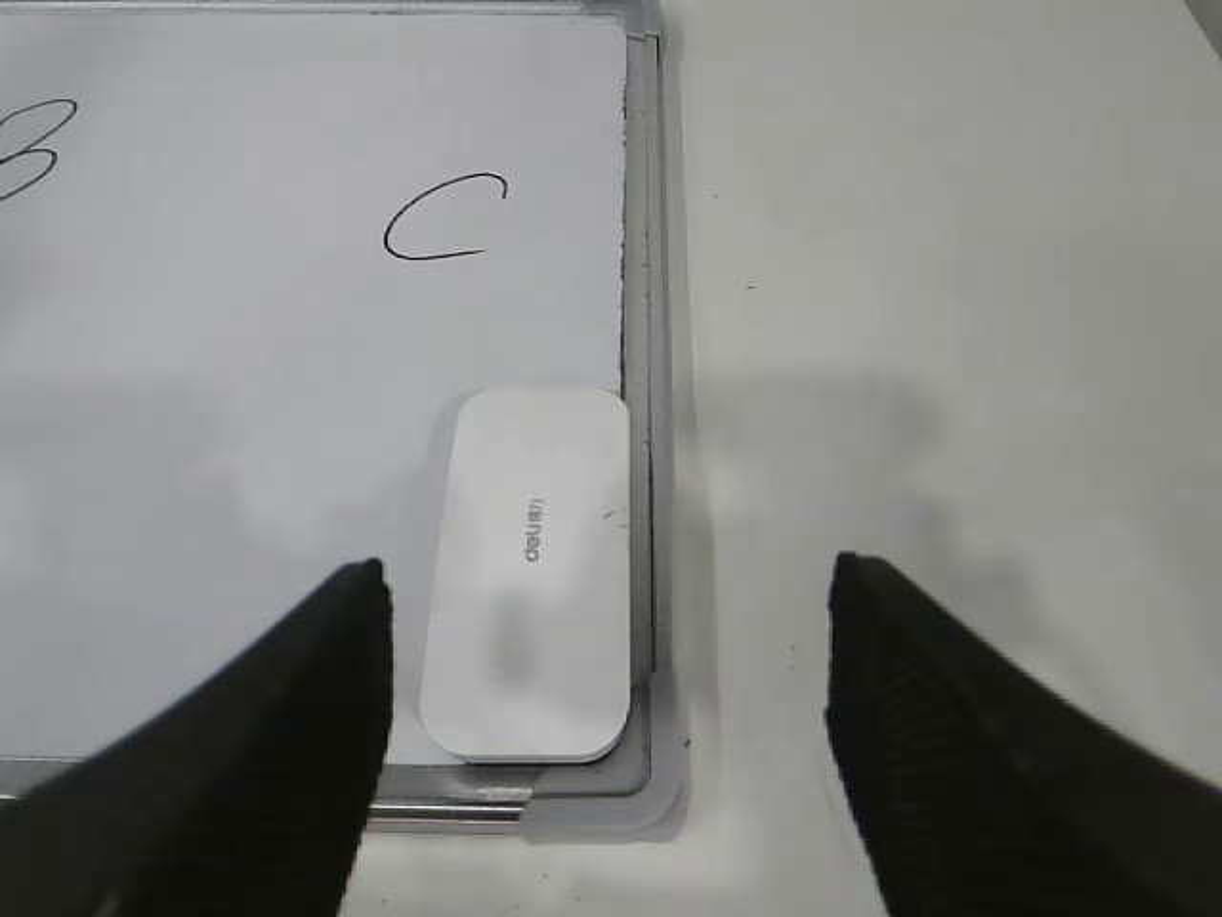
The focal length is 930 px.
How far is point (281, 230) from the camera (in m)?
0.429
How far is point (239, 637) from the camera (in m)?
0.314
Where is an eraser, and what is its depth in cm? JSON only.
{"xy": [529, 570], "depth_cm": 29.0}
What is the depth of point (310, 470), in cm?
35.2
